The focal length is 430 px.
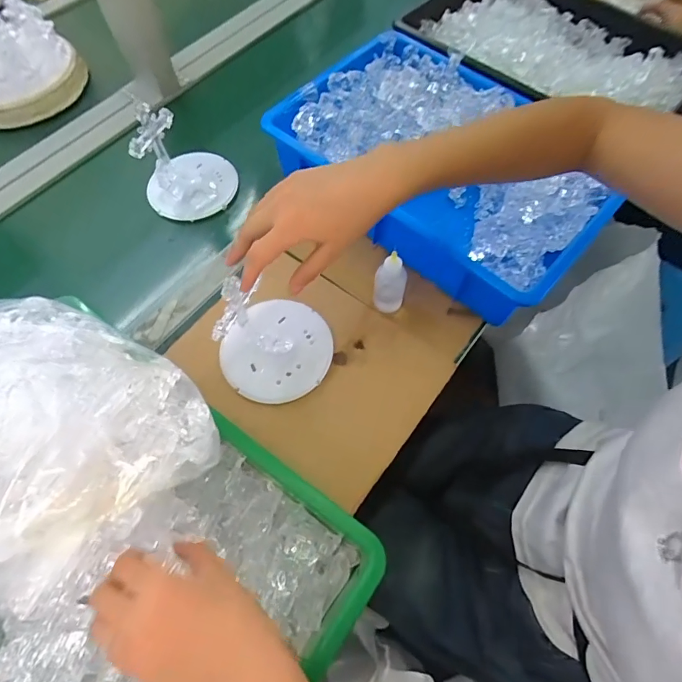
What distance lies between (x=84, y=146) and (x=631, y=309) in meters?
1.05

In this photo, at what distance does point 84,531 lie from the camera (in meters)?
0.29

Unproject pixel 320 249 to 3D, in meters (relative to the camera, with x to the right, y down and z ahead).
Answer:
(-0.017, -0.073, 0.343)

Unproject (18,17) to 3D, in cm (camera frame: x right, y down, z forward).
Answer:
(-51.1, -51.3, 68.0)

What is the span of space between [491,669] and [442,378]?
1.054 feet

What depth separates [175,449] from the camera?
0.30 meters

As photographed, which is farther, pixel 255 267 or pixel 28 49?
pixel 28 49

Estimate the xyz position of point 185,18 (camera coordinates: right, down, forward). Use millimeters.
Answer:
(-450, -929, 1238)

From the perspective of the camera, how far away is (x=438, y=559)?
503mm

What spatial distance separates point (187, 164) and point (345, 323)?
13.74 inches

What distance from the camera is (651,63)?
58.4 centimetres

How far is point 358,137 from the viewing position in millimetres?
593

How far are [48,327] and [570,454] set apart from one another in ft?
1.78

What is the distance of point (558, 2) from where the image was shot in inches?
26.47

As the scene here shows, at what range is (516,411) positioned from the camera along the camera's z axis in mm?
584

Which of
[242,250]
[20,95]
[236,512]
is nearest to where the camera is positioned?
[242,250]

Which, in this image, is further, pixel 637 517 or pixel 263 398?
pixel 263 398

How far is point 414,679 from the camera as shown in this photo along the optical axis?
48.4 cm

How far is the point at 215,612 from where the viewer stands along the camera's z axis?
0.27 m

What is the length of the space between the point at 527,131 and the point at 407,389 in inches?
11.02

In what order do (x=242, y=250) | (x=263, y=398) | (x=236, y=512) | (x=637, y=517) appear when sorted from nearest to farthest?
(x=637, y=517) → (x=242, y=250) → (x=236, y=512) → (x=263, y=398)

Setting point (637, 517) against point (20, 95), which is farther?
point (20, 95)

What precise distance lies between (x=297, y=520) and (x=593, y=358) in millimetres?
707
